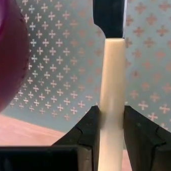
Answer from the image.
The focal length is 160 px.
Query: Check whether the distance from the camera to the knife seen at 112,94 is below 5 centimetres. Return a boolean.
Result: False
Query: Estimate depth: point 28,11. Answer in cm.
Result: 16.2 centimetres.
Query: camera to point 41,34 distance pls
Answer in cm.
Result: 16.1 centimetres.
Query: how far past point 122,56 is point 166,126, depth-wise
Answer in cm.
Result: 2.6 centimetres.
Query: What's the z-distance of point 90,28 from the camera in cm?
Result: 13.5 centimetres.
